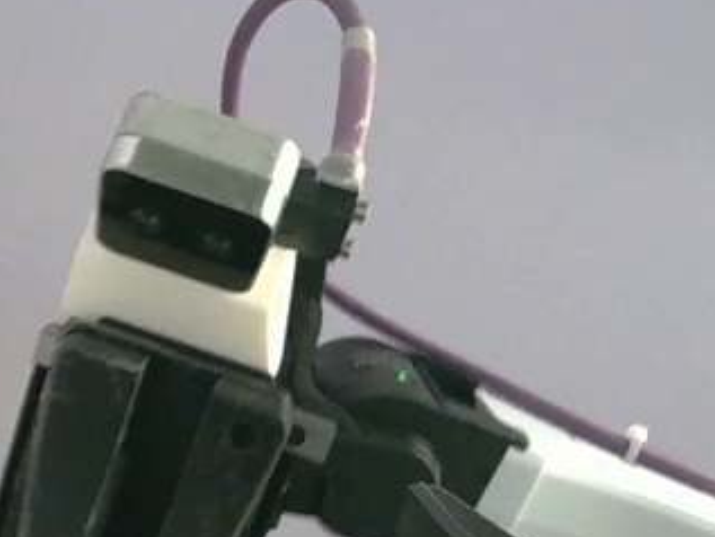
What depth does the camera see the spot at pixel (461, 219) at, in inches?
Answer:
roughly 28.4 in
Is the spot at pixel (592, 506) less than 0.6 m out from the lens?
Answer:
yes
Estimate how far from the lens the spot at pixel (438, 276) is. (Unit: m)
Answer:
roughly 0.723 m
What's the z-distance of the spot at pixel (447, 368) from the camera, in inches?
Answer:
roughly 14.7 in
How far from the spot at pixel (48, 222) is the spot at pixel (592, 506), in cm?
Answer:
roughly 51.0 cm
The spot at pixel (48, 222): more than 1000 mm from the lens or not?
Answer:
no
